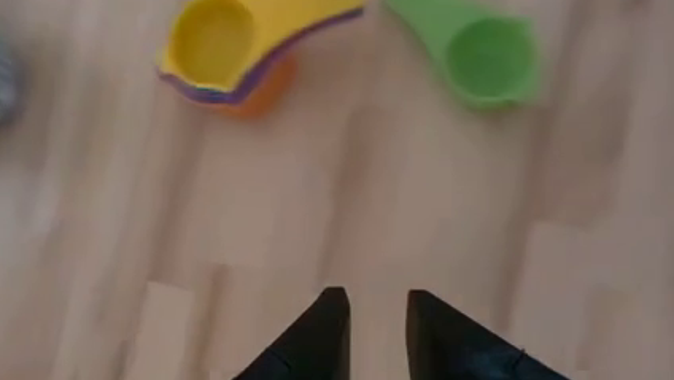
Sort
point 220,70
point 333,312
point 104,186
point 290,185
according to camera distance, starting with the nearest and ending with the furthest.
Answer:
point 333,312, point 220,70, point 290,185, point 104,186

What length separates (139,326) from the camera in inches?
15.83

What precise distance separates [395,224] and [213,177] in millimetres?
147

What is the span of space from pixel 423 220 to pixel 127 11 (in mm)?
300

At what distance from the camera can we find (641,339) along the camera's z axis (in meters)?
0.330

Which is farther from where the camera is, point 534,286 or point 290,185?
point 290,185

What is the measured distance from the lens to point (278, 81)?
395 millimetres

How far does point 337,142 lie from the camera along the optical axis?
0.389 metres

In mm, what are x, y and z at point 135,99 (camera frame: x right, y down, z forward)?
(-165, -74, 429)

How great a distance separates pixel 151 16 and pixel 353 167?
0.703 ft

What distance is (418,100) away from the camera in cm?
38.1

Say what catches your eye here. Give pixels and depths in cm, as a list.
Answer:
- yellow cup (226, 35): 36.8 cm

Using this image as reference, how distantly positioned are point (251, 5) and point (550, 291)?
275 mm

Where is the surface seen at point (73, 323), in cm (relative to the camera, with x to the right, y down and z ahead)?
(-21.6, 11.0, 41.4)

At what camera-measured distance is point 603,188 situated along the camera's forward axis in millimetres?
348

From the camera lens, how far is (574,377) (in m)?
0.335

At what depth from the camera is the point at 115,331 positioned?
0.406m

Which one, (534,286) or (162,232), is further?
(162,232)
